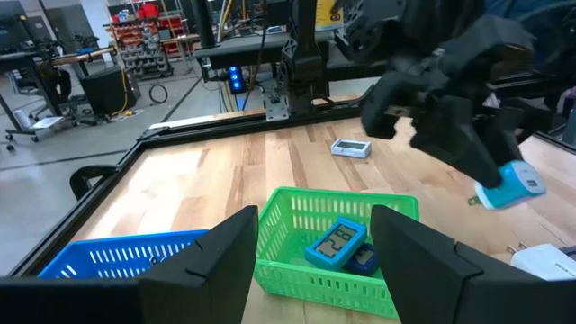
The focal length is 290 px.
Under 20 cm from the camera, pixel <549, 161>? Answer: nope
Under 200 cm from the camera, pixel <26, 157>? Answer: nope
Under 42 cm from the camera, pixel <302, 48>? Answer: nope
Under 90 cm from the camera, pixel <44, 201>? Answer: nope
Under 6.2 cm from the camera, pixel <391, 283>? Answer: nope
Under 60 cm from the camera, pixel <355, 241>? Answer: yep
